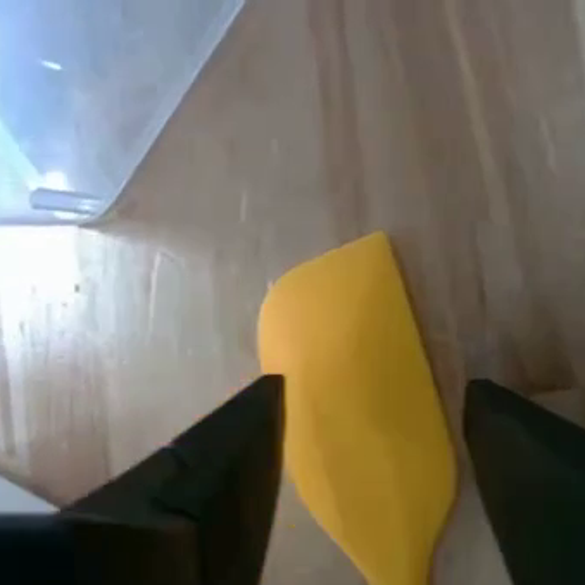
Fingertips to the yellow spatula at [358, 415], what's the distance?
1.2 cm
